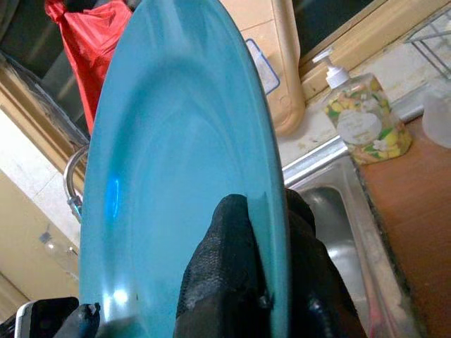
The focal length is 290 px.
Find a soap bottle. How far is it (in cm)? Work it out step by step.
Pixel: (373, 133)
Edges: (324, 50), (388, 158)
Span in pixels = sqrt((388 - 324)^2 + (158 - 50)^2) = 126 px
True span: about 17.6 cm
Distance from the camera = focal length * true span / span in pixels = 290 * 17.6 / 126 = 40.5 cm
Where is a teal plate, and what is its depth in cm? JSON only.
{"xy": [182, 140], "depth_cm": 14.8}
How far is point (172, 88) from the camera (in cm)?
14.5
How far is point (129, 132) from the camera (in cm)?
19.6
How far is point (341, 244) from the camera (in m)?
0.50
